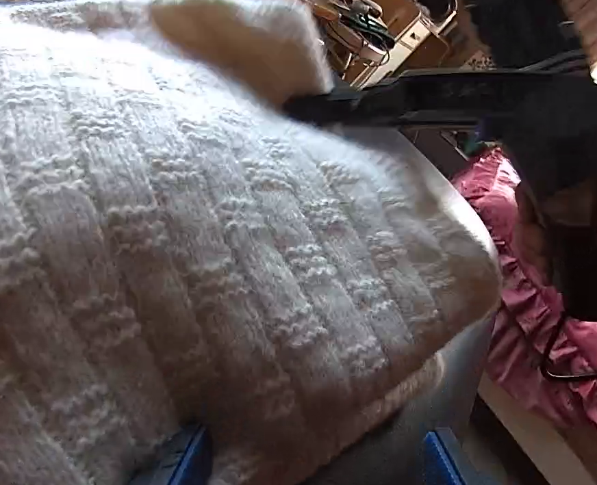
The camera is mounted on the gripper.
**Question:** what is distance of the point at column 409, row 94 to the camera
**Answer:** roughly 16.0 centimeters

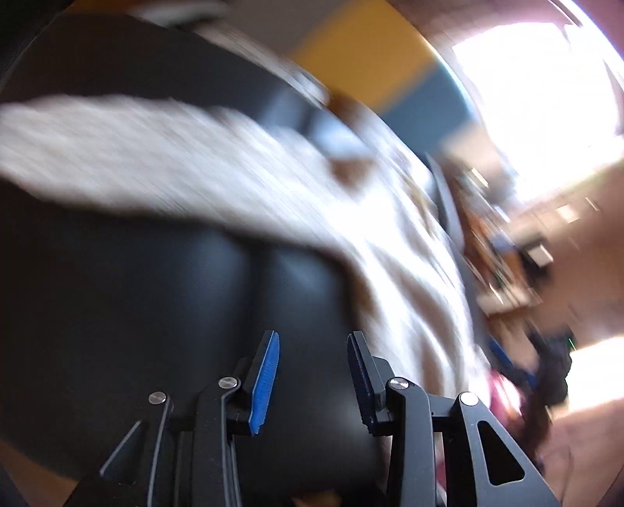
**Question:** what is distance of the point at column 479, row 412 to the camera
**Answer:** roughly 5.3 centimeters

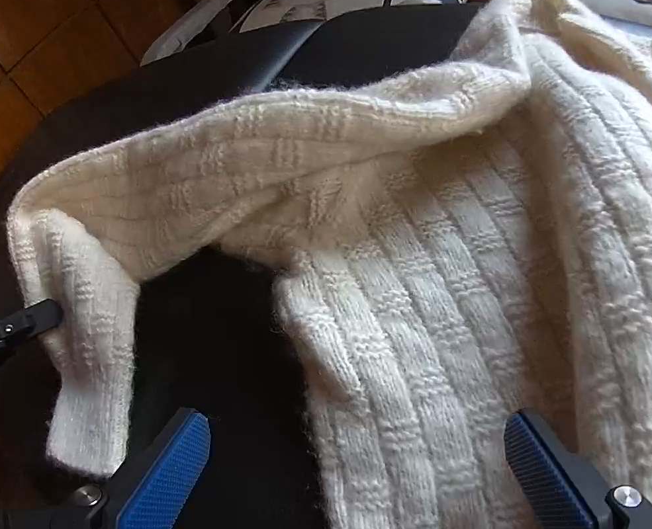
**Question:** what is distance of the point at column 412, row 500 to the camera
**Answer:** roughly 14.2 centimeters

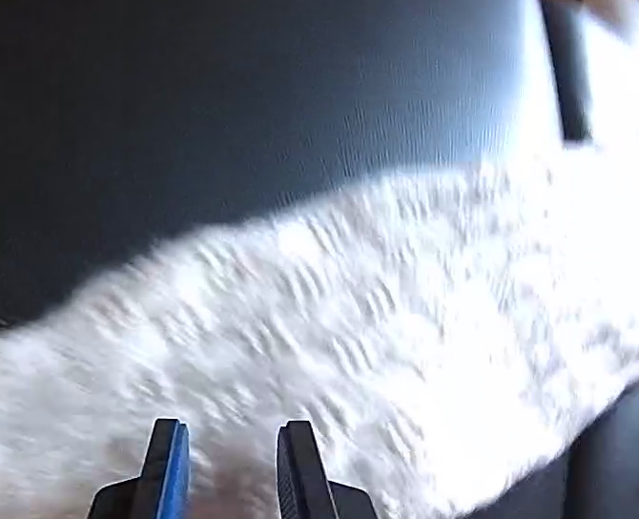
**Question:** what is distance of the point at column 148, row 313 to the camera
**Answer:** roughly 14.7 centimeters

